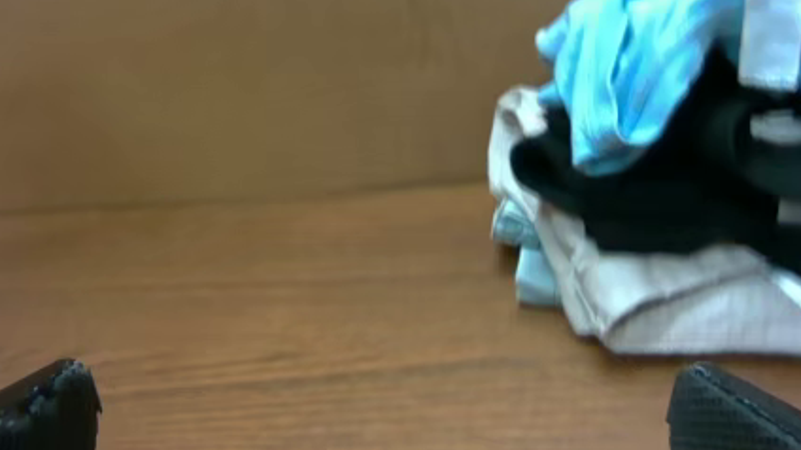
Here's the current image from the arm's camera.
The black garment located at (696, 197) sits 34.3 centimeters from the camera.
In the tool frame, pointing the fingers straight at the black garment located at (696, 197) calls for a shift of 17.5 centimeters to the right and 8.6 centimeters down.
